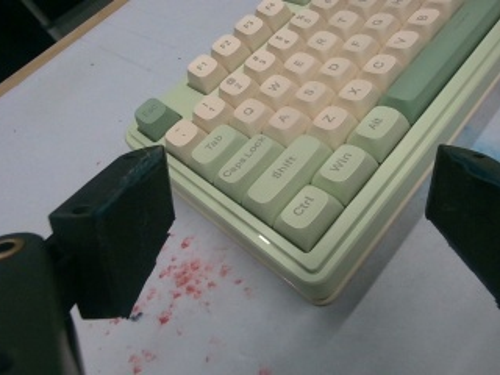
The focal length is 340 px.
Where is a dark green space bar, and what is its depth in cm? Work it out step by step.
Pixel: (419, 83)
Edge pixels: (433, 41), (462, 64)
Span in the image = sqrt((462 - 433)**2 + (64 - 41)**2) = 37 px
Physical span ~ 1.7 cm
Depth = focal length * physical span / span in the image = 340 * 1.7 / 37 = 15.6 cm
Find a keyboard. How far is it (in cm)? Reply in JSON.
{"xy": [303, 121], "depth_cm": 15.2}
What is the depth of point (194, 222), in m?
0.17
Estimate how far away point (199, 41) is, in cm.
28.2
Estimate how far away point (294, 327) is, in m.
0.13
